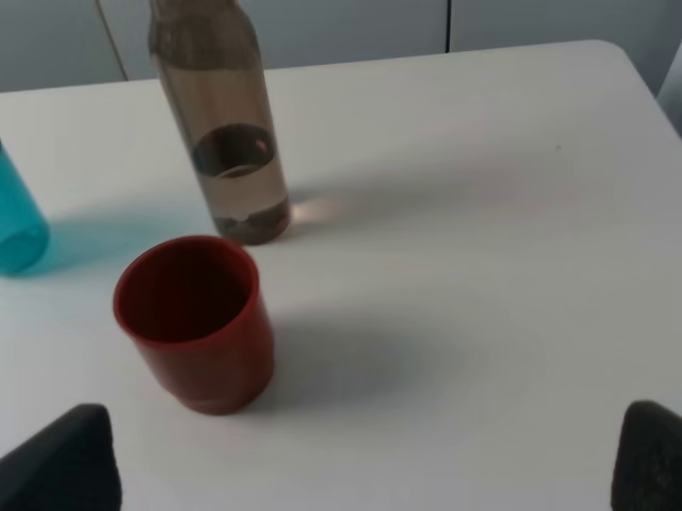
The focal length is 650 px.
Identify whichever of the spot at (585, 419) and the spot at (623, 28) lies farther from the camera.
the spot at (623, 28)
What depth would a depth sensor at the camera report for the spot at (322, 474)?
38 centimetres
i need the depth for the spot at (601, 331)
43 centimetres
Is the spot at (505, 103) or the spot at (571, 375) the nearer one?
the spot at (571, 375)
